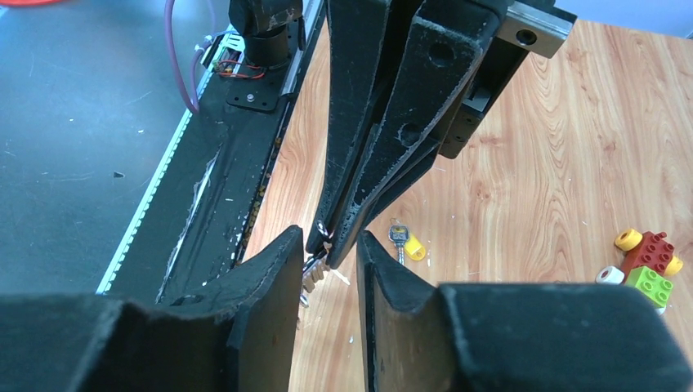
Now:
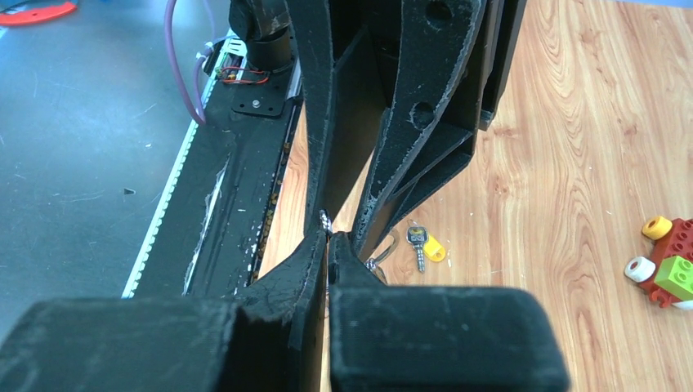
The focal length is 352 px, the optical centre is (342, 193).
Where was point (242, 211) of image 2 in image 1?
[229, 200]
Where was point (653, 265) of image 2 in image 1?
[622, 274]
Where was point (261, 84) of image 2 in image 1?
[257, 79]
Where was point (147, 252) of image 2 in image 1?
[132, 235]
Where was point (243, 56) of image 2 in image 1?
[241, 51]
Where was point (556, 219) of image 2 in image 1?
[534, 226]
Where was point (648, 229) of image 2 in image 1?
[620, 240]
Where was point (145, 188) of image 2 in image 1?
[134, 172]
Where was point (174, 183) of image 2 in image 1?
[164, 169]
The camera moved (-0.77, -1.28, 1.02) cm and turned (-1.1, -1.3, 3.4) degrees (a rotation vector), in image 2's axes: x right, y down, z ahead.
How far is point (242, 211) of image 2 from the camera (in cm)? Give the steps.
Same point in image 1: (229, 200)
Lens distortion: small
With the camera's turn undone = (229, 200) rotated by (1.1, 1.3, -3.4) degrees = (238, 200)
Shift in y = 200 − 211 = -11 px
Pixels from centre = 200 − 193 = 7 px
Depth = (focal length × move down − pixels from centre × move ahead) ÷ shift = (352 × (-1.28) − 7 × 1.02) ÷ (-11) = (-450.56 − 7.14) ÷ (-11) = -457.7 ÷ (-11) = 41.6 cm
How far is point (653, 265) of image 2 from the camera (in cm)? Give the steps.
Same point in image 1: (622, 274)
Lens distortion: small
With the camera's turn undone = (622, 274) rotated by (1.1, 1.3, -3.4) degrees = (638, 251)
Shift in x = 638 − 653 = -15 px
Pixels from centre = 638 − 342 = 296 px
Depth = (focal length × move right − pixels from centre × move ahead) ÷ shift = (352 × (-0.77) − 296 × 1.02) ÷ (-15) = (-271.04 − 301.92) ÷ (-15) = -572.96 ÷ (-15) = 38.2 cm
